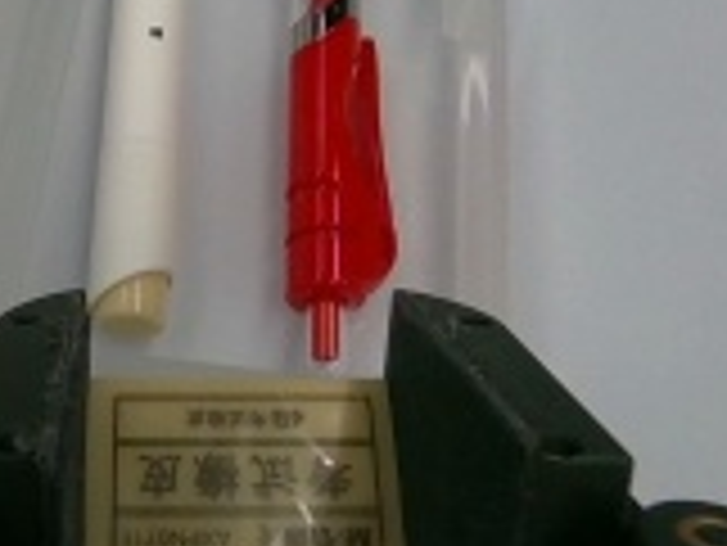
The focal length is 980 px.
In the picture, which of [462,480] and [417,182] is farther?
[417,182]

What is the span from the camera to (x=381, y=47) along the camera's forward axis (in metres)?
0.176

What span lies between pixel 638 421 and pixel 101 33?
10.8 centimetres

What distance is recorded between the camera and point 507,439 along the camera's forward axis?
0.262ft

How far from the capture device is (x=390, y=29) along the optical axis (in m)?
0.179

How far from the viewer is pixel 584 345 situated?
15.6 cm

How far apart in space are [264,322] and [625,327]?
0.054 metres

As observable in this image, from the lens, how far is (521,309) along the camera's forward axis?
0.158 metres

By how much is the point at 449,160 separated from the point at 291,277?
0.038m

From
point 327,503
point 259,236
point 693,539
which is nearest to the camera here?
point 693,539

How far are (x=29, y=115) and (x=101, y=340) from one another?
0.044m

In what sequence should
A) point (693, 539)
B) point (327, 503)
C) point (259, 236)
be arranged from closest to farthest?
point (693, 539), point (327, 503), point (259, 236)

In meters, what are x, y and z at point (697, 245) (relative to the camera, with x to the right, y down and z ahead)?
(0.051, -0.004, 0.167)

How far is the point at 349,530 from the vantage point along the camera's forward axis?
0.098 metres

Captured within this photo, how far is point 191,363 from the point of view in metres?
0.144

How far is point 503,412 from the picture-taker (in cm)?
8.2

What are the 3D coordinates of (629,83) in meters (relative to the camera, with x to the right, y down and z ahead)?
(0.044, -0.032, 0.180)

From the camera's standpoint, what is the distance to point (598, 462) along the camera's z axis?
0.077m

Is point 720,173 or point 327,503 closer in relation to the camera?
point 327,503

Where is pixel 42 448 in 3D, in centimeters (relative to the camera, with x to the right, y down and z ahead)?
(-2.4, 1.3, 7.1)

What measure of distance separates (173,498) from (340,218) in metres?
0.061

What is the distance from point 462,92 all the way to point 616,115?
0.025 meters

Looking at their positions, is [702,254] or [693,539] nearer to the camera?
[693,539]
